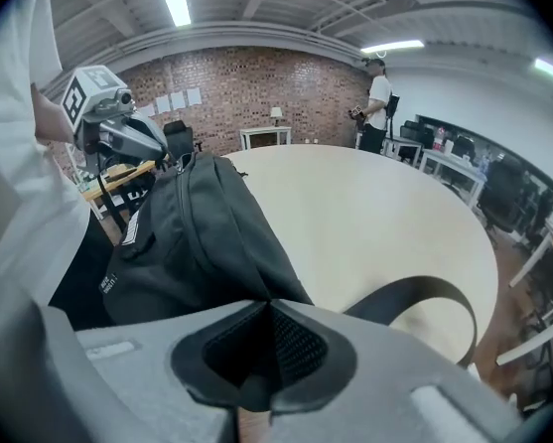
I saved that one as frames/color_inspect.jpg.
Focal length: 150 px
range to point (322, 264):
176 mm
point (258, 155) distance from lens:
656 mm
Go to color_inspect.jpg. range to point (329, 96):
2786 mm
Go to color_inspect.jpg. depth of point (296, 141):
3168 mm
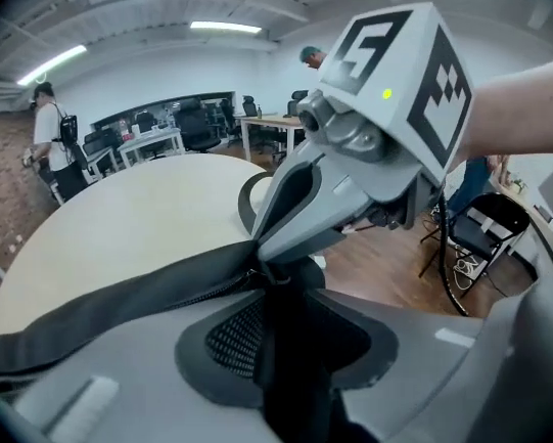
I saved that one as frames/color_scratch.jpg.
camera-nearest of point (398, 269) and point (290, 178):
point (290, 178)
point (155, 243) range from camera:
216 mm
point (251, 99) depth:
2660 mm
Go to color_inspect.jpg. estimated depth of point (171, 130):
1722 mm
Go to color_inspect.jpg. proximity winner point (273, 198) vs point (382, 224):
point (382, 224)
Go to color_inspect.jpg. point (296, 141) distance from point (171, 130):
2491 mm
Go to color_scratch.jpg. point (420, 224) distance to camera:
1248 mm
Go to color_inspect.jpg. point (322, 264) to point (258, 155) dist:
614 mm
